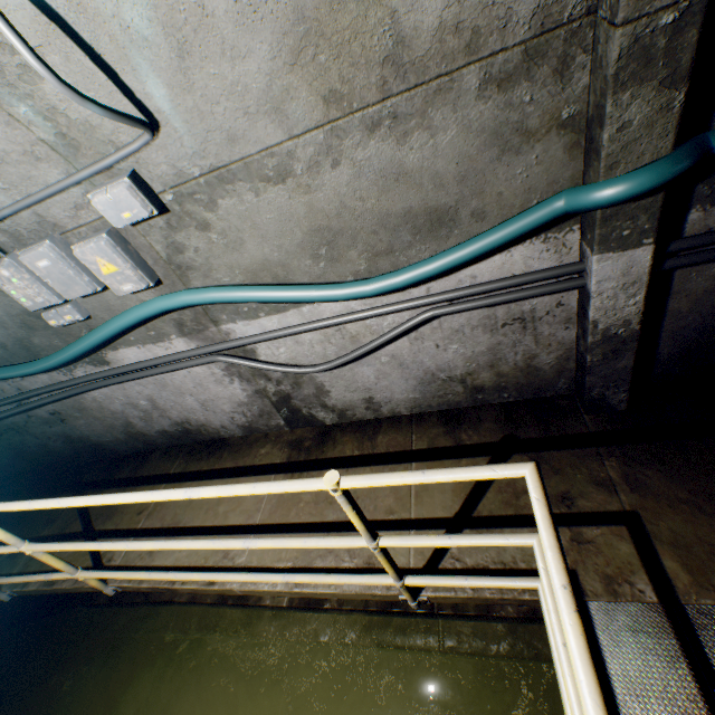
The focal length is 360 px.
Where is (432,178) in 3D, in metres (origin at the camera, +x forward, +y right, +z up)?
(1.87, 0.39, 0.94)

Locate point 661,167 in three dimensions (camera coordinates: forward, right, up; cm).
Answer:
(148, 126, 79)

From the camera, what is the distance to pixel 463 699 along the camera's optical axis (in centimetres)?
240

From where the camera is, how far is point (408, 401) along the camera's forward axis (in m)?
3.06

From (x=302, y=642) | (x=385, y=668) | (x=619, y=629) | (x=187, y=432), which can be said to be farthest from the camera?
(x=187, y=432)

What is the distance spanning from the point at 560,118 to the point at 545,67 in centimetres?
23

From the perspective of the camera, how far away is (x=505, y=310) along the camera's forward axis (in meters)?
2.36

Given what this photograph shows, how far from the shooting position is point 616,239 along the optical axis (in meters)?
1.77

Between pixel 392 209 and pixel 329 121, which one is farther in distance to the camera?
pixel 392 209

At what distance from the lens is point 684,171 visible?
1496 mm

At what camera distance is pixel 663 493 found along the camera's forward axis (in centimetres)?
205

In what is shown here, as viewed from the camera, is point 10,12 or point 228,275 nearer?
point 10,12

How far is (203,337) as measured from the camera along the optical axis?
2.87 meters

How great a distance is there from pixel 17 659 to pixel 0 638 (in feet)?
1.09

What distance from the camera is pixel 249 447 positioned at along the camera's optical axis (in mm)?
3531

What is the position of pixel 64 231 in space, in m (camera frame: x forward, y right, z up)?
(2.28, -1.87, 0.80)

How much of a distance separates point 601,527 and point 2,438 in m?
5.59

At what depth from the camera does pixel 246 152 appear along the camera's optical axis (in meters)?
1.84

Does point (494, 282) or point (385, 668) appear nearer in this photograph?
point (494, 282)

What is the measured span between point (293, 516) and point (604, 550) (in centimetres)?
202

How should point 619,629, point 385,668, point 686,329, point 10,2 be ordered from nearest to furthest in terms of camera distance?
point 10,2, point 619,629, point 686,329, point 385,668

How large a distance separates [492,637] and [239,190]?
131 inches

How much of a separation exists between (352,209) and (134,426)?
3334 millimetres
